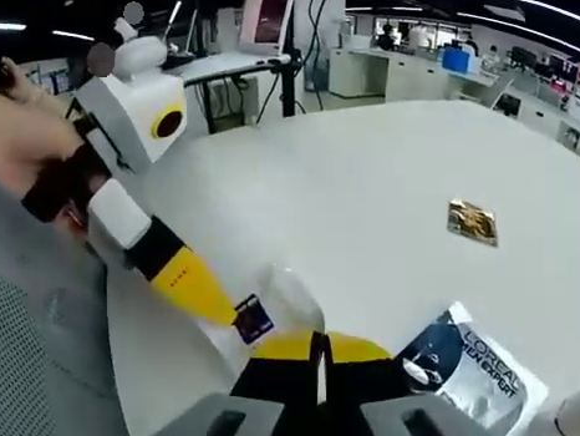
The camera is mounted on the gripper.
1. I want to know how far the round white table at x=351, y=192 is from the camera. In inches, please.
Around 12.0 in.
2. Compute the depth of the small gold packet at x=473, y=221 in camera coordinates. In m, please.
Around 0.249 m.
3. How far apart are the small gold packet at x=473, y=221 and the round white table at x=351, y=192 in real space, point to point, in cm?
Around 15.2 cm.
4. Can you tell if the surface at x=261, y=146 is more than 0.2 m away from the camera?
Yes.
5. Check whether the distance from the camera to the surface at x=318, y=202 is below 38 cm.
Yes.
